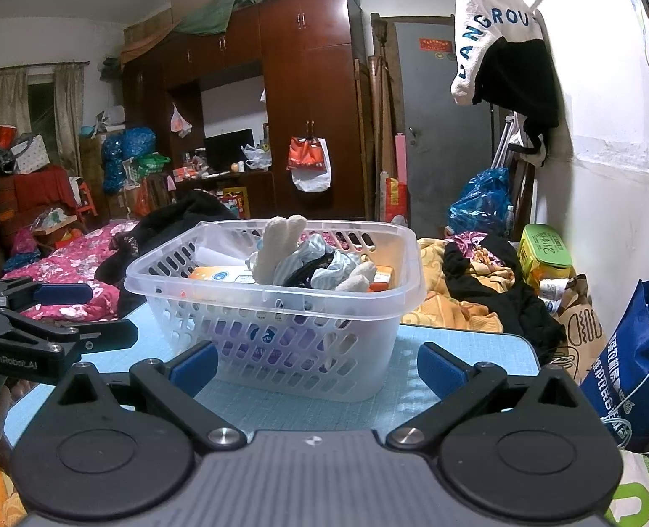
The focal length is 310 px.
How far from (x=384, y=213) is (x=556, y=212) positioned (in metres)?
1.63

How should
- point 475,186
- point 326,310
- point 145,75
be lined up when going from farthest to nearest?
point 145,75 → point 475,186 → point 326,310

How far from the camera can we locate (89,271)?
3.947 feet

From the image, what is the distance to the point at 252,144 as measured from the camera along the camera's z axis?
2807mm

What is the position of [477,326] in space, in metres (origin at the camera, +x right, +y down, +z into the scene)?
(0.413, 0.169, 0.767)

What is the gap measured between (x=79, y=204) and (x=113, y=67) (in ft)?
6.03

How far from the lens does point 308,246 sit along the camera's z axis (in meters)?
0.27

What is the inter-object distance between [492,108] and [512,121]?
97.2 centimetres

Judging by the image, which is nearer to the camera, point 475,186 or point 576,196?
point 576,196

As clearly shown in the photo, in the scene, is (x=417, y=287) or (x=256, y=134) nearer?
(x=417, y=287)

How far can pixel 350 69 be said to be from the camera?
207.0 cm

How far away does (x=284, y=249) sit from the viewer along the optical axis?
10.19 inches

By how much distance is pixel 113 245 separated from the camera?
5.062 feet

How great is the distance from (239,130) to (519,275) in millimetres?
2709

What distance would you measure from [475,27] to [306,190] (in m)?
1.84

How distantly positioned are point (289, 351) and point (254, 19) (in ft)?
9.51

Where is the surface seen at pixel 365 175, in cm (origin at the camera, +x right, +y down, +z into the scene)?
(32.9, -70.2, 243.1)

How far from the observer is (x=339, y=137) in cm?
231.4

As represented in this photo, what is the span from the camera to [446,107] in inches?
87.54

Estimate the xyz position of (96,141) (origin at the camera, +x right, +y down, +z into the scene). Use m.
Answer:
(-2.511, -1.372, 2.621)

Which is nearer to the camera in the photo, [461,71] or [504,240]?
[461,71]

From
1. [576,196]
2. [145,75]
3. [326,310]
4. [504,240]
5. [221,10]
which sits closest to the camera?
[326,310]

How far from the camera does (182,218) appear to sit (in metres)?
1.47
